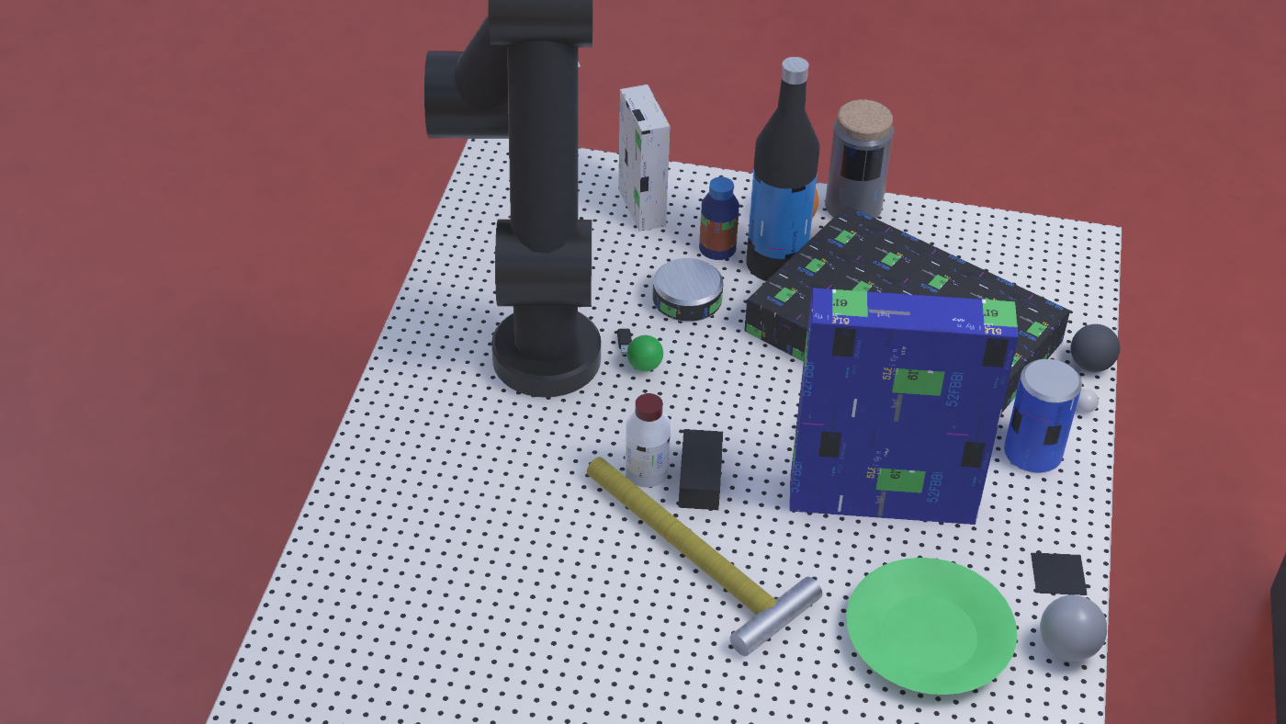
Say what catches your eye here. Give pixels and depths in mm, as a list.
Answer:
- bottle (648, 442): 1978 mm
- box (643, 157): 2252 mm

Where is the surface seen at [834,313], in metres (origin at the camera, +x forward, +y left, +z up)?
(1.818, -0.190, 0.048)

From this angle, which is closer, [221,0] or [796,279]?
[796,279]

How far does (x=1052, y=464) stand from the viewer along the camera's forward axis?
2046 mm

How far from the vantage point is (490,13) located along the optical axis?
73.32 inches

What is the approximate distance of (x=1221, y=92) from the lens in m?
3.691

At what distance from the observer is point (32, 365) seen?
10.088ft

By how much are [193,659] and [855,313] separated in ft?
4.245

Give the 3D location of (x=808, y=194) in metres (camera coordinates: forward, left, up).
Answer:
(2.188, -0.197, 0.200)

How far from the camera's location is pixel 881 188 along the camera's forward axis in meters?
2.322

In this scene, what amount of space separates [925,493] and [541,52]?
2.033 feet

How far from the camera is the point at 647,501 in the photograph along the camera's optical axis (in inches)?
78.01

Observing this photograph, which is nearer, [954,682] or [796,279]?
[954,682]

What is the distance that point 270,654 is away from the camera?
1.859 m

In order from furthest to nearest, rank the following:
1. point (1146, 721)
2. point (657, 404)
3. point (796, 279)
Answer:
point (1146, 721), point (796, 279), point (657, 404)

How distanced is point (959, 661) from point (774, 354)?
18.69 inches

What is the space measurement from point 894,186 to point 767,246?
1.277 meters

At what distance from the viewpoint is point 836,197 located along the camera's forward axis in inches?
91.79
